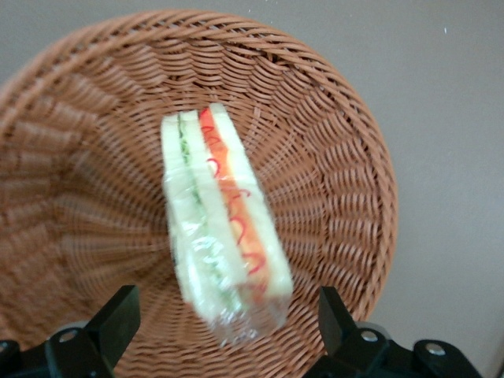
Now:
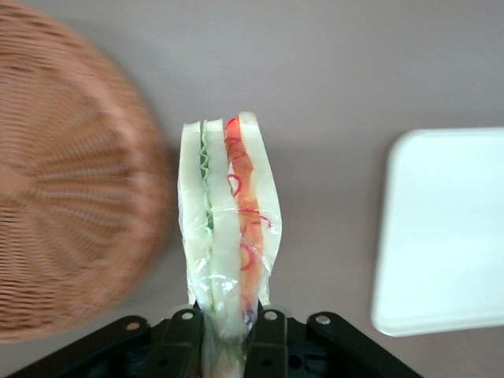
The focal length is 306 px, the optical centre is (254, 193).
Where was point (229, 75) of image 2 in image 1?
[437, 198]
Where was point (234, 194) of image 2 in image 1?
moved
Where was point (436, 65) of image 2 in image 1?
out of view
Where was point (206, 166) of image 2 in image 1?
moved
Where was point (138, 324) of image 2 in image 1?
on the gripper
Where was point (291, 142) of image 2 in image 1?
[457, 276]
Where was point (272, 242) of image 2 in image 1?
moved
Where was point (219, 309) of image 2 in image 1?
moved
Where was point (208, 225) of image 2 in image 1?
moved
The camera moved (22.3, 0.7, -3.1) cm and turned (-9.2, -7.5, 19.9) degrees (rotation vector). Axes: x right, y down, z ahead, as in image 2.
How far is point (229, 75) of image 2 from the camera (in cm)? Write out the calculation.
Same point in image 1: (437, 198)
Lens distortion: small
Corrected for the turn = (437, 198) rotated by (9.2, 7.5, -19.9) degrees = (482, 69)
Disparity in x = 482 - 229 = 253 px
Pixels from centre = 482 - 254 = 228 px
Depth = (focal length × move right - pixels from centre × move ahead) / disparity = (306 × 22.3 - 228 × (-3.1)) / 253 = (6823.8 - (-706.8)) / 253 = 7530.6 / 253 = 29.8 cm
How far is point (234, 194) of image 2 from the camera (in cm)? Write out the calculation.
Same point in image 1: it moved, so can't triangulate
Depth ≈ 14.9 cm
